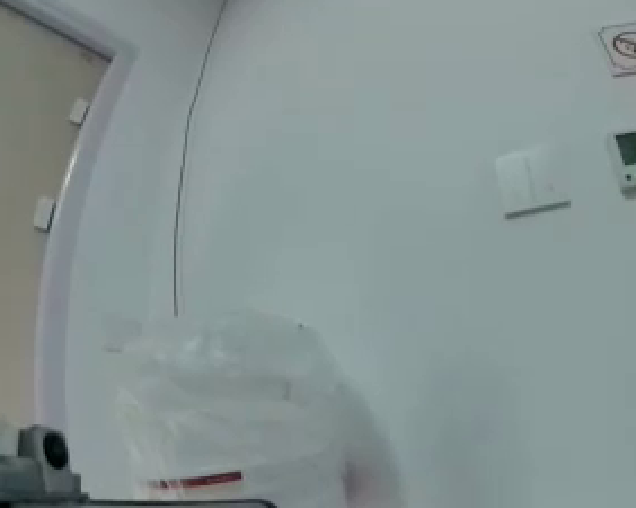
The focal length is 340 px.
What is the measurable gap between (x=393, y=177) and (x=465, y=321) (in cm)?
26.2

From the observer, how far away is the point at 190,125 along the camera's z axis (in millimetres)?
1183

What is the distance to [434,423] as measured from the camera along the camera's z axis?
0.38 m

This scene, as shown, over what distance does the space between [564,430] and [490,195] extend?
0.32 meters

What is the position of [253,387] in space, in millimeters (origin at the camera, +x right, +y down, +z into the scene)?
(-66, 120, 321)

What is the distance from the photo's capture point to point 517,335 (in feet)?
1.13

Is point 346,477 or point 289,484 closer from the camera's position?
point 289,484

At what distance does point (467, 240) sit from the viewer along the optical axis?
428 mm

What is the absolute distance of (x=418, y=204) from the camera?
1.639ft

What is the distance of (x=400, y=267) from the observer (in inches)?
19.11

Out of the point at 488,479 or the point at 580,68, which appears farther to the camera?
the point at 580,68

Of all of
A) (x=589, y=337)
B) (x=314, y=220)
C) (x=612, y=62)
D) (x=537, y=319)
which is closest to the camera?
(x=589, y=337)

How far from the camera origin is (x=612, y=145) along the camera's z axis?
0.34 meters

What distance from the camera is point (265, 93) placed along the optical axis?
3.012 ft

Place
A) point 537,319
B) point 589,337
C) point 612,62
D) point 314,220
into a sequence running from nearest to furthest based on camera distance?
point 589,337
point 537,319
point 612,62
point 314,220

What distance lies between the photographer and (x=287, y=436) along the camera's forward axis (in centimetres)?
32.3

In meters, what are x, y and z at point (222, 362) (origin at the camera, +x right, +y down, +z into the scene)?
(-0.095, 0.097, 0.332)

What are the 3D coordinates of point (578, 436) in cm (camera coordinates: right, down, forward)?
(27.4, 19.1, 25.5)

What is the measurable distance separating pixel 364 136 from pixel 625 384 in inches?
22.14

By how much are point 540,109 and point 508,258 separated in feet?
0.77

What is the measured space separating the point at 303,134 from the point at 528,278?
1.775 ft

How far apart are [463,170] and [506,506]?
0.46 metres

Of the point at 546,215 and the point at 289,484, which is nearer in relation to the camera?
the point at 289,484
